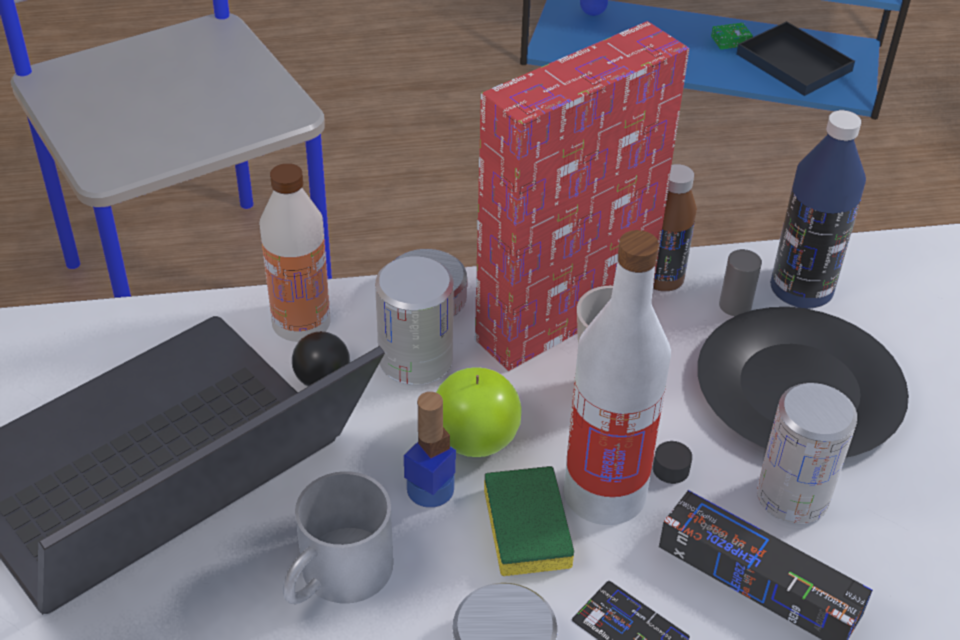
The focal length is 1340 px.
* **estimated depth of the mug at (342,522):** 1.2 m
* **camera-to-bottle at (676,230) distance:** 1.4 m
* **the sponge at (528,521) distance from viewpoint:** 1.2 m
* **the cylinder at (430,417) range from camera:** 1.1 m
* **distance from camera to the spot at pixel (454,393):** 1.2 m
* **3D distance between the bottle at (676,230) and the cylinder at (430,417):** 0.4 m
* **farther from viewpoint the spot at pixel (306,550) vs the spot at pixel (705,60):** the spot at pixel (705,60)
